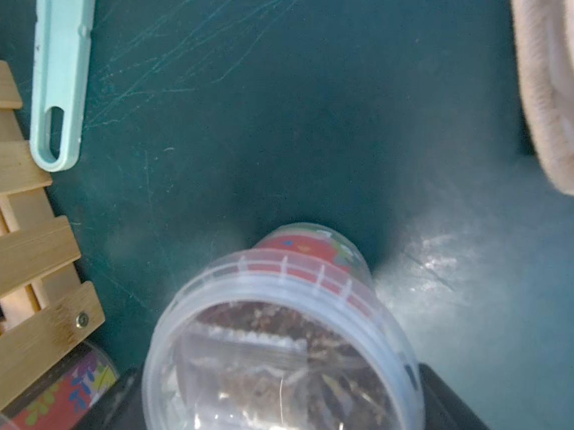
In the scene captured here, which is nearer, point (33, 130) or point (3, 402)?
point (3, 402)

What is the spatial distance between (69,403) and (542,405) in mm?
201

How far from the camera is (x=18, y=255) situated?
0.13 metres

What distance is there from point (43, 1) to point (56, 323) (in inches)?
5.09

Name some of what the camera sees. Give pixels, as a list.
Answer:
- seed container (284, 384)

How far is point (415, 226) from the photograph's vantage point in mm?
139

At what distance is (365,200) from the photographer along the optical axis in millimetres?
139

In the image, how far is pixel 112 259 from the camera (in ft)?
0.53

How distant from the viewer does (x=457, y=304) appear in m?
0.14

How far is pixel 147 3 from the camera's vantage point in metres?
0.13

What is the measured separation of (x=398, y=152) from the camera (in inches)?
5.26

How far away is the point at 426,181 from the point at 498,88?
3.9 centimetres

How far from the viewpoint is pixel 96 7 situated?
0.450 ft

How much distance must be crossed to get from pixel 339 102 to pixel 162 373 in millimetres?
106

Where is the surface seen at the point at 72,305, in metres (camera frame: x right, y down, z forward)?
(-0.101, 0.039, 0.152)

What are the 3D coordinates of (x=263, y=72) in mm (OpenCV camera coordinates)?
(-10, -54, 134)

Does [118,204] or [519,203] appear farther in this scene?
[118,204]

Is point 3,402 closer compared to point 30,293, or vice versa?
point 3,402
